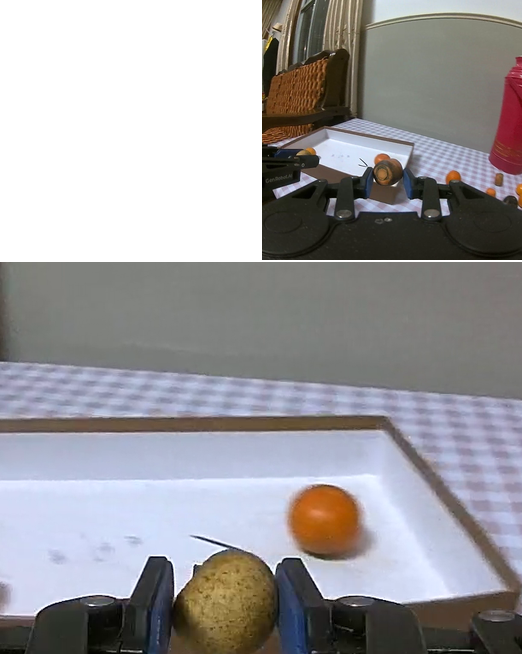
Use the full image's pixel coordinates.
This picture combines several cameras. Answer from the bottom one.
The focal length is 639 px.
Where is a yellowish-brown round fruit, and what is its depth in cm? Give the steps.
Position in the image: (226, 604)
Opposite edges: (194, 570), (265, 642)
Apparent size = √((265 - 194)² + (642 - 570)²) = 101 px
Actual size ≈ 2.2 cm
Depth = focal length · actual size / apparent size = 639 · 2.2 / 101 = 13.9 cm
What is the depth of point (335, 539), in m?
0.34
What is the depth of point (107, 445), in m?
0.43
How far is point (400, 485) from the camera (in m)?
0.40
